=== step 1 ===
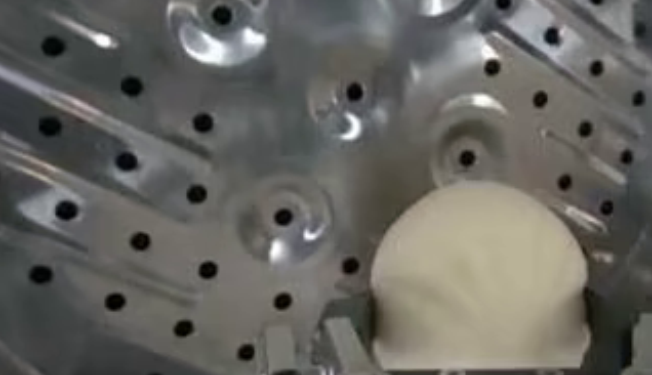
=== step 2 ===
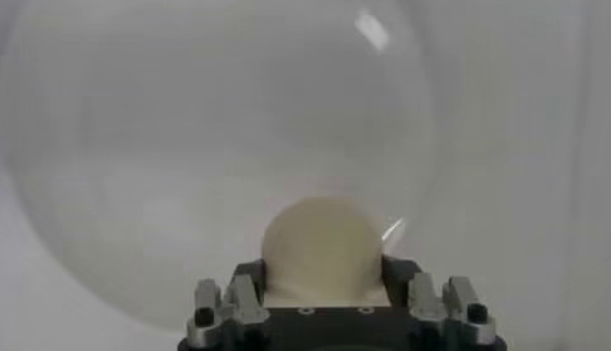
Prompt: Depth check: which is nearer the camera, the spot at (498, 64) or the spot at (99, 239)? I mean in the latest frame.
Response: I'd say the spot at (99, 239).

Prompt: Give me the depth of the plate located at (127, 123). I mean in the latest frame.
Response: I'd say 31 centimetres.

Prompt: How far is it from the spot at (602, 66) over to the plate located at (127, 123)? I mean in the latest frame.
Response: Roughly 43 centimetres.

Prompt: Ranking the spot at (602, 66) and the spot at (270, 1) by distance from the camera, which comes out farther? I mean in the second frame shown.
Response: The spot at (602, 66) lies farther out.

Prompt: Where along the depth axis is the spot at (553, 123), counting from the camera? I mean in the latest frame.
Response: About 42 centimetres.

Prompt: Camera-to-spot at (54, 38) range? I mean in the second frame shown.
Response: About 29 centimetres.

